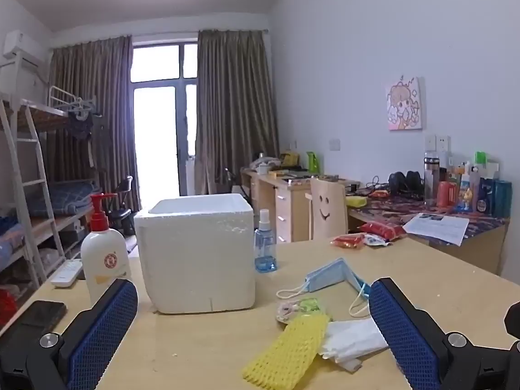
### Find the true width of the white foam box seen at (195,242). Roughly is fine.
7 inches

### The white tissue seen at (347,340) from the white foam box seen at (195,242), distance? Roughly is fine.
10 inches

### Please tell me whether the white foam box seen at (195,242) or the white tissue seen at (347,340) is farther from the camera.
The white foam box

